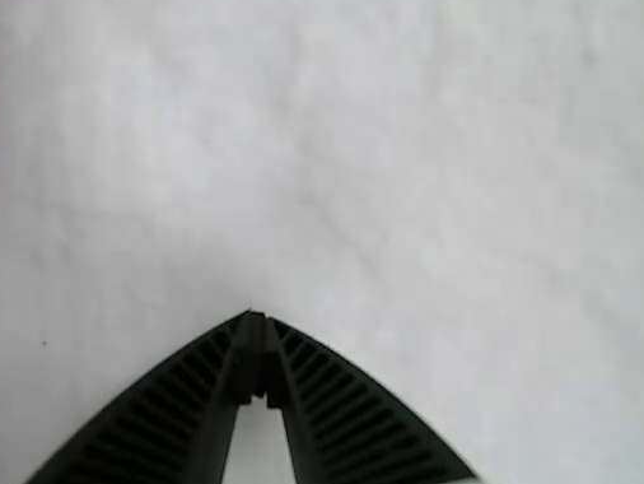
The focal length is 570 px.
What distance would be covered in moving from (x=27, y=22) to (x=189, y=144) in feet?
0.158

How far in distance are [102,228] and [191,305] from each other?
0.098ft

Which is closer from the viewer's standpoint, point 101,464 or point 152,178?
point 101,464

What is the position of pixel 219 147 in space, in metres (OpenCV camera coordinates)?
(-0.026, -0.024, 0.143)

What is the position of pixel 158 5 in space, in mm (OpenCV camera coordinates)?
(-39, -57, 138)

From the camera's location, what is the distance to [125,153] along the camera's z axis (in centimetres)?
14.3

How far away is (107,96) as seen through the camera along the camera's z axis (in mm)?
141

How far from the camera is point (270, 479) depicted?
0.150 m

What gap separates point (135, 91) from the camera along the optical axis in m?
0.141

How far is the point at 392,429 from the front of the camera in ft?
0.323

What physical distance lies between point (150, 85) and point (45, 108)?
2.7 centimetres

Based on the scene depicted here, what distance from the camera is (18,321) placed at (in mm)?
145

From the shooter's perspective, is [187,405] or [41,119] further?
[41,119]

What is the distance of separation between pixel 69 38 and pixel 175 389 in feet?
0.296

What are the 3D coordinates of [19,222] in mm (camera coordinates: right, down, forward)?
(-77, -5, 143)

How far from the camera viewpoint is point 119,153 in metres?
0.142

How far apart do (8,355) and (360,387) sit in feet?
0.318

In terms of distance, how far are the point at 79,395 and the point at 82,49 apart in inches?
3.46

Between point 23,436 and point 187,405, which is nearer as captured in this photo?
point 187,405

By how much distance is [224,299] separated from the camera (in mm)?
146

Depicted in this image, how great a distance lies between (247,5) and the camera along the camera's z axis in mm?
138
